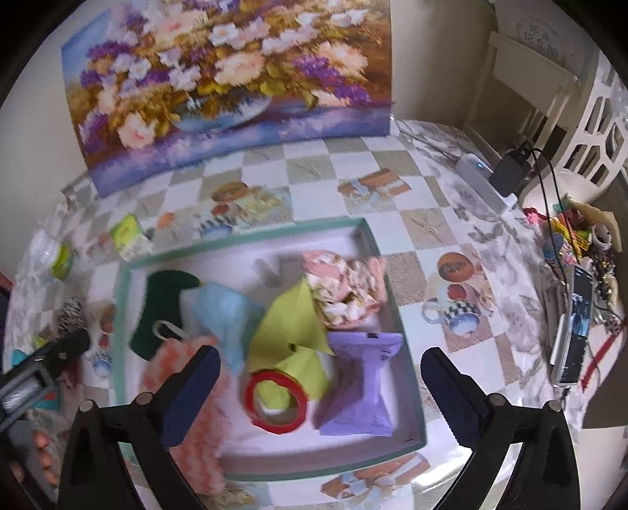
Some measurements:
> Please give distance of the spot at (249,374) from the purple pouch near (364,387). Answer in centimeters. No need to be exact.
11 centimeters
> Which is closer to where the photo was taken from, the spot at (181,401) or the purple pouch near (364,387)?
The spot at (181,401)
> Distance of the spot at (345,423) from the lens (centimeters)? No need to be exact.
17 centimeters
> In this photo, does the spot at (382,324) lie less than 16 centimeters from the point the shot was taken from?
No
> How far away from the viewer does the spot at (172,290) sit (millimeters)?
211 millimeters
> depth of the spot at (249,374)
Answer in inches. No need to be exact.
8 inches
